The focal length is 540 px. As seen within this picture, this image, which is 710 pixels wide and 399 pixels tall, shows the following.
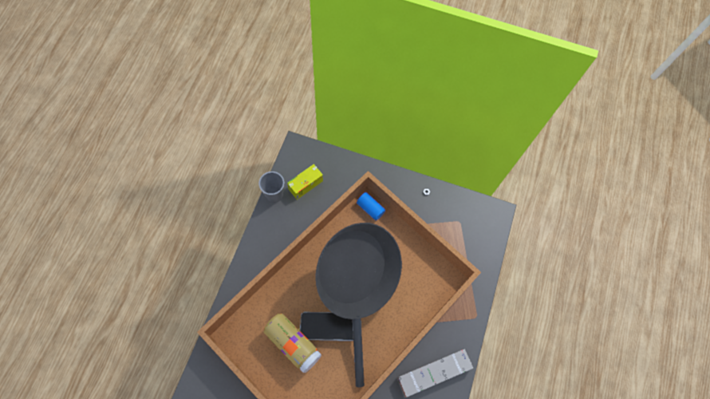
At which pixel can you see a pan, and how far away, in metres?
(358, 278), 1.370 metres

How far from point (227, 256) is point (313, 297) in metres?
0.81

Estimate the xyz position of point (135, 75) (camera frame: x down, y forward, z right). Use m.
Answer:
(-0.549, 2.406, -0.974)

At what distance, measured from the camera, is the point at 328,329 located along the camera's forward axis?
1.37 metres

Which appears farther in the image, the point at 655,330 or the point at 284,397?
the point at 655,330

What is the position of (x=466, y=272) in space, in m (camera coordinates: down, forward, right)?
(0.193, 1.435, 0.294)

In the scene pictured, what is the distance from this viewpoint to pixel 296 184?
1.48m

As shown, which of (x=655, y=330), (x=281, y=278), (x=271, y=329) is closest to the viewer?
(x=271, y=329)

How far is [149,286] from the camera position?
207.8 cm

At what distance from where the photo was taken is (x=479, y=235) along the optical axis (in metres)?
1.50

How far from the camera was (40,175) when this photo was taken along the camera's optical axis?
7.282 ft

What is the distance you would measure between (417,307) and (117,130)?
1576 millimetres

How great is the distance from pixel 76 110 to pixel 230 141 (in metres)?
0.68

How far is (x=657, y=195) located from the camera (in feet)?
7.55

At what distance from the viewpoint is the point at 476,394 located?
198.7 cm

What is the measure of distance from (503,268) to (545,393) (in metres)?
0.48

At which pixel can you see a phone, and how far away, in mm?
(325, 326), 1371 mm

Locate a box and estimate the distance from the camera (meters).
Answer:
[305,181], 1.488 meters

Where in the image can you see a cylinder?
[370, 206]

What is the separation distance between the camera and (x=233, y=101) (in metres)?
2.38

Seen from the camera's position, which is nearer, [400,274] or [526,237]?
[400,274]
